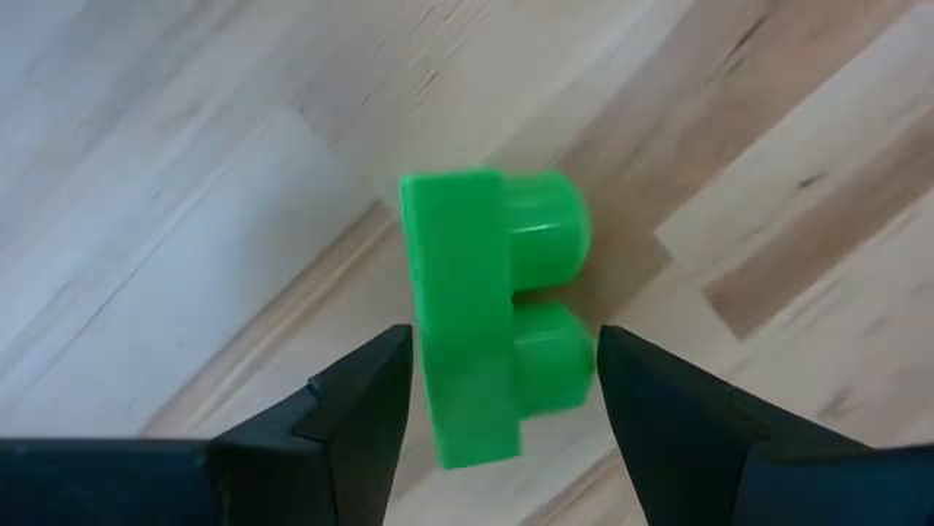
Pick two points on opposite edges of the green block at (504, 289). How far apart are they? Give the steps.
Actual size ~ 5.7 cm
Edges: (488, 170), (522, 419)
Size in the image = sqrt((522 - 488)**2 + (419 - 170)**2) = 251 px
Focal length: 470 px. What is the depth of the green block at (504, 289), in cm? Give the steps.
Depth = focal length * actual size / size in the image = 470 * 5.7 / 251 = 10.7 cm
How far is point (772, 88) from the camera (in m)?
0.120
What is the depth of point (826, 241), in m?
0.130
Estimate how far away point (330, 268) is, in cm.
12.3
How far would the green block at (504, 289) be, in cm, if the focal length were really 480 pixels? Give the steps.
Depth = focal length * actual size / size in the image = 480 * 5.7 / 251 = 10.9 cm
